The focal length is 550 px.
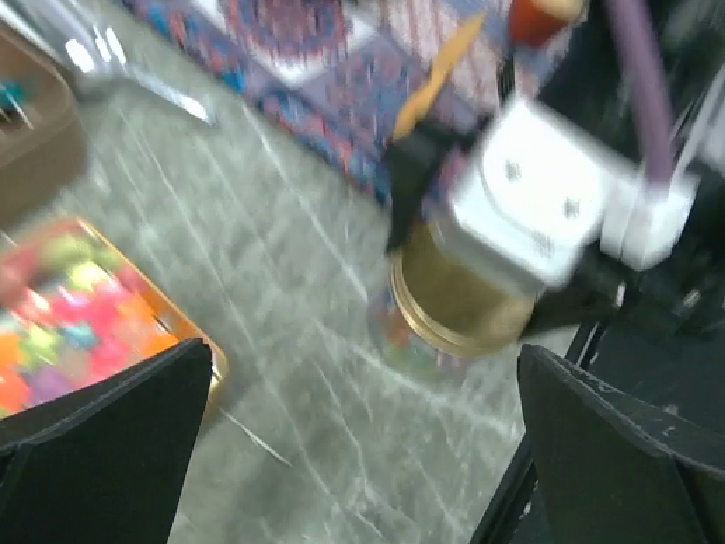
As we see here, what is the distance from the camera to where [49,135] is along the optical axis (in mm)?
302

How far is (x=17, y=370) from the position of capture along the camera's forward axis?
275 mm

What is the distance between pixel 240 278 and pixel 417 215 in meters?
0.130

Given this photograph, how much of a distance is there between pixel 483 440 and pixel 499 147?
22.7cm

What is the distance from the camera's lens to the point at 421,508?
0.304m

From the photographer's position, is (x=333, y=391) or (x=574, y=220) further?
(x=333, y=391)

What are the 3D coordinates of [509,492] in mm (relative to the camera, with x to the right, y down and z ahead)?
(89, 133, 322)

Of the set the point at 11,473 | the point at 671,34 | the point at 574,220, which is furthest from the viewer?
the point at 671,34

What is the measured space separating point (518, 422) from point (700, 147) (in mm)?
374

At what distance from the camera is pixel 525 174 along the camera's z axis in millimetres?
154

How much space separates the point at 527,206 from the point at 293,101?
0.282 metres

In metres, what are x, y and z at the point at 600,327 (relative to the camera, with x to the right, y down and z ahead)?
(0.178, 0.041, 0.401)

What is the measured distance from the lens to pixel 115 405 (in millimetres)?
99

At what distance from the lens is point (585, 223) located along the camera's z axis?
0.152 metres

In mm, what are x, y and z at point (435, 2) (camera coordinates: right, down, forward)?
(69, -256, 523)

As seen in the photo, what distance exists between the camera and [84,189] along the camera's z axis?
34.0 cm

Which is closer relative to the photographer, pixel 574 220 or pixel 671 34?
pixel 574 220

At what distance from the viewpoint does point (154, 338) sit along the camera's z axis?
0.300m

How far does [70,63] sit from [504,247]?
12.34 inches

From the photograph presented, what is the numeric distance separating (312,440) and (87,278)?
0.153 meters

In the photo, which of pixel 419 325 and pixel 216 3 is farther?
pixel 216 3

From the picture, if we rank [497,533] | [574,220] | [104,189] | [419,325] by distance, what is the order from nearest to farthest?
[574,220] → [419,325] → [497,533] → [104,189]

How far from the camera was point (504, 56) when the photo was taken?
0.514 meters
